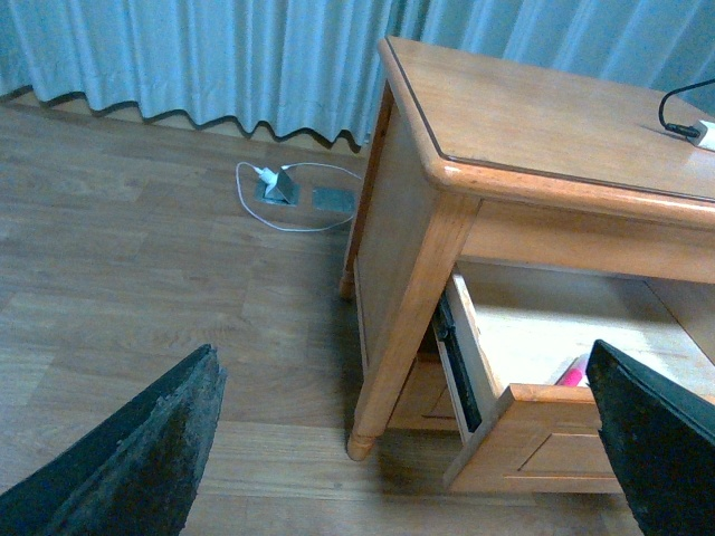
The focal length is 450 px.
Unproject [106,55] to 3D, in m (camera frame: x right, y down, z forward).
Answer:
(-0.733, -0.643, 1.292)

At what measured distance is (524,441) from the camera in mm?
334

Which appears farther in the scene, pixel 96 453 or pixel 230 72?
pixel 230 72

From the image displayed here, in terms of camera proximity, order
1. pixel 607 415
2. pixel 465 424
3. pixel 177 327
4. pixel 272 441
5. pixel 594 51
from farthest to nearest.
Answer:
1. pixel 594 51
2. pixel 177 327
3. pixel 272 441
4. pixel 465 424
5. pixel 607 415

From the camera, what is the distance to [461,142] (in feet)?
1.202

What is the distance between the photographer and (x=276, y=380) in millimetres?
782

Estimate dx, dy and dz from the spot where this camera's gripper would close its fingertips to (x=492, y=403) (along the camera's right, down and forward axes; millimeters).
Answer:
(94, 77, 236)

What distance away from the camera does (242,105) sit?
1421 millimetres

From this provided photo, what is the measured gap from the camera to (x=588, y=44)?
132.3cm

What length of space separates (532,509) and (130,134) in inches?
55.21

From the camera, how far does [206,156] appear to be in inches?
52.22

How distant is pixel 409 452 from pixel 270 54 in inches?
46.02

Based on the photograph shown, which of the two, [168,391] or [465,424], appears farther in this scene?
[465,424]

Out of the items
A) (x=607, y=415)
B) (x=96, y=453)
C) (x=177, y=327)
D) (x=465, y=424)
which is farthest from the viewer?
(x=177, y=327)

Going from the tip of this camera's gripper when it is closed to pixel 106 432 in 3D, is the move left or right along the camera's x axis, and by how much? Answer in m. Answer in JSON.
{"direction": "left", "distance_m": 0.049}

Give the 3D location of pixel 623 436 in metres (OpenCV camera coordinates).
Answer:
(0.053, 0.032, 0.087)

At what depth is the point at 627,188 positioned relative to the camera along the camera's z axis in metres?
0.367

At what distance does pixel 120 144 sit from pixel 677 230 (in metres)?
1.358

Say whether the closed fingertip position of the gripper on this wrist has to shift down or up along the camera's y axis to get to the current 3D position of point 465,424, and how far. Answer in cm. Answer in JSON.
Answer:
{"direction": "down", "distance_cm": 10.4}

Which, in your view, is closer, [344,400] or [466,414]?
[466,414]

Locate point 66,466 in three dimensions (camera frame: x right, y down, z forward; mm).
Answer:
(-42, 28, 64)

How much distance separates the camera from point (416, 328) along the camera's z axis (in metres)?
0.472

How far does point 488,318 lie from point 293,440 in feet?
1.230

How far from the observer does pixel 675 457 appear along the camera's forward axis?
7.5 cm

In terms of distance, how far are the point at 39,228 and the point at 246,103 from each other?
71.6 cm

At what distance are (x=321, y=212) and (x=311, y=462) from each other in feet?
2.317

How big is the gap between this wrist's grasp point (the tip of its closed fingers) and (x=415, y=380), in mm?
451
